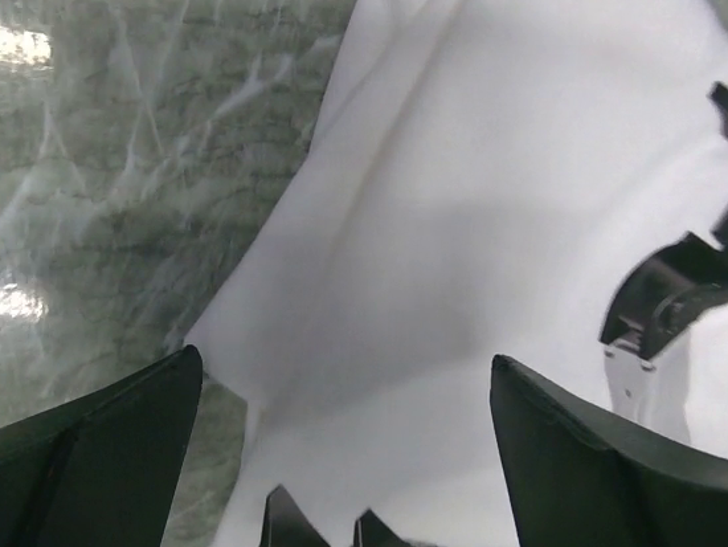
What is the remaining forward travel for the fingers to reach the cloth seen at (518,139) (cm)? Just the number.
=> 6.3
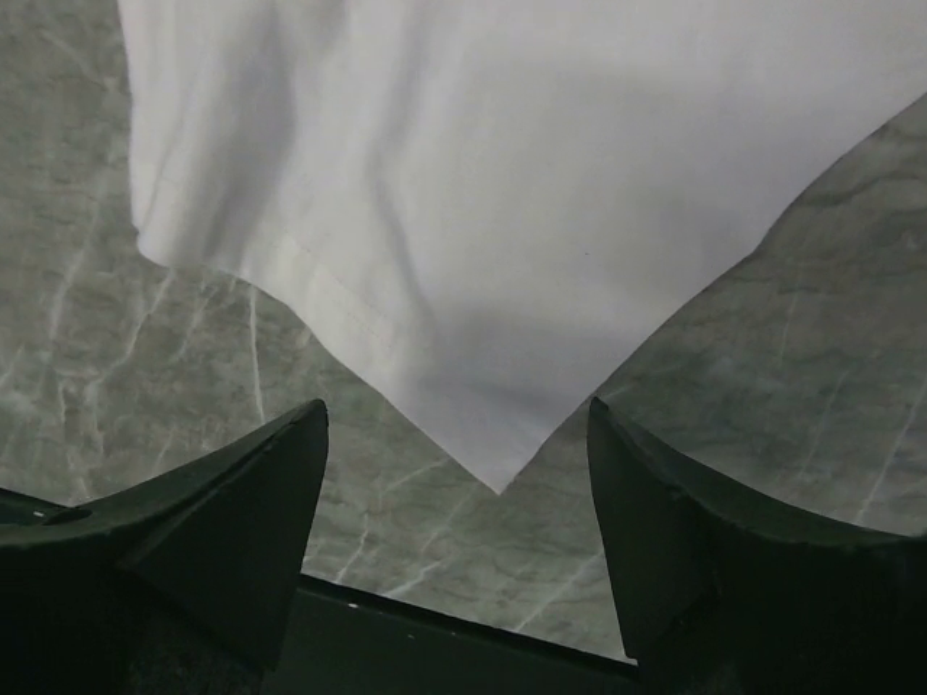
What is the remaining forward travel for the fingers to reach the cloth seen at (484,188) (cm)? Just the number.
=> 5.5
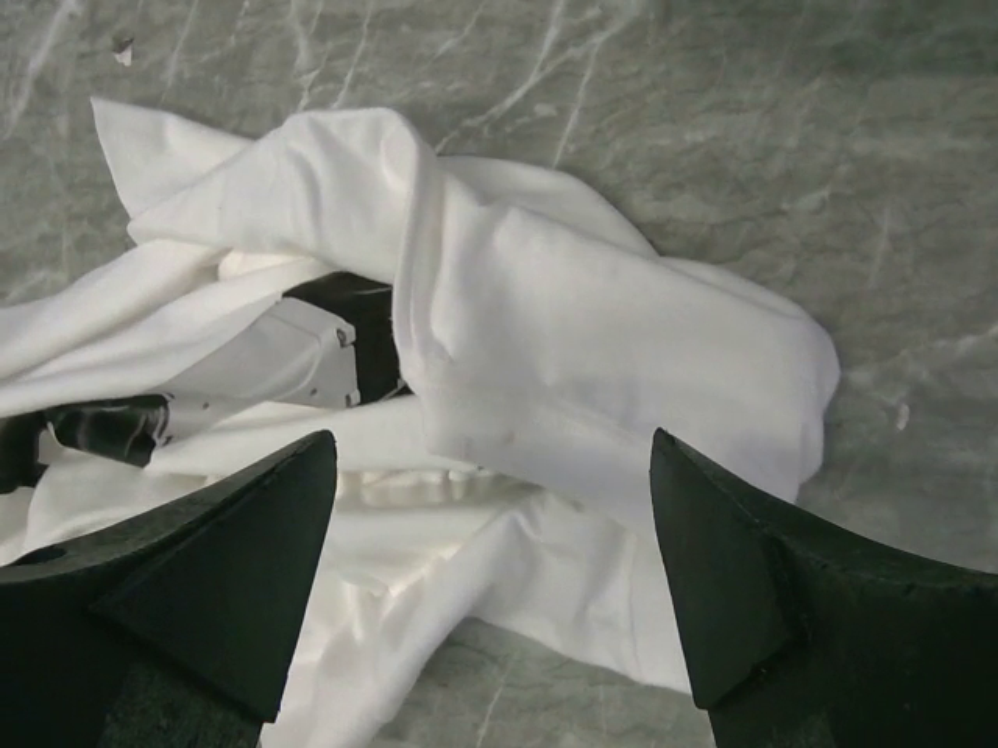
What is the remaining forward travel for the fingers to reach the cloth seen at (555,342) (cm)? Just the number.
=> 5.7
